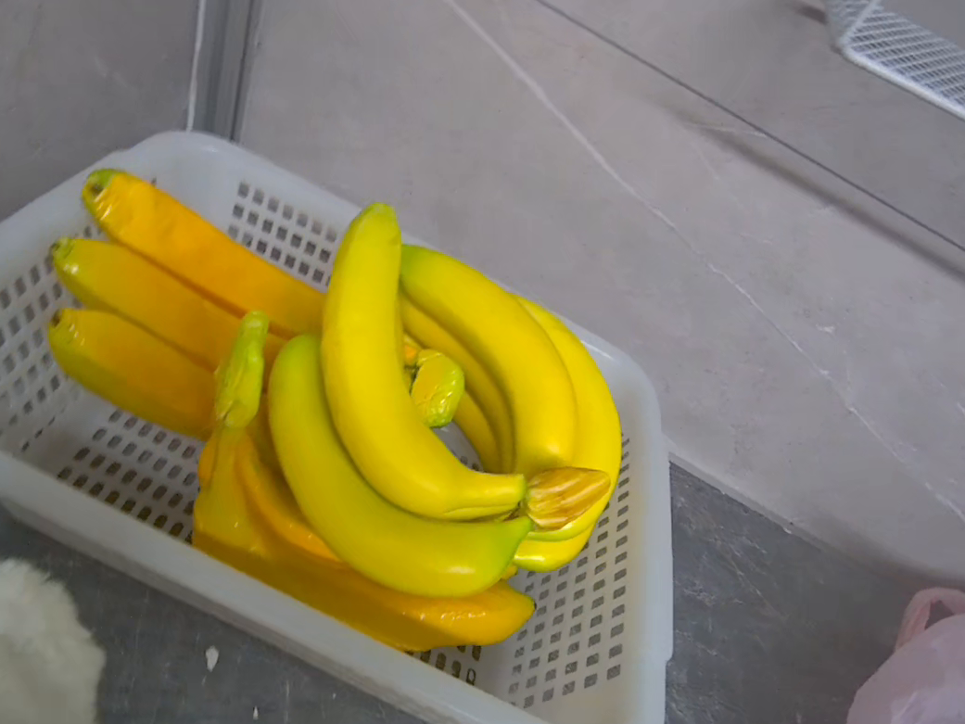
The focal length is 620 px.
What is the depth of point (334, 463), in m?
0.272
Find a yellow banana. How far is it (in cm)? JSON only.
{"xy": [403, 461], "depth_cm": 26.1}
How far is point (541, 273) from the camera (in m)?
0.518
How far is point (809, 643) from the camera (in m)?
0.463
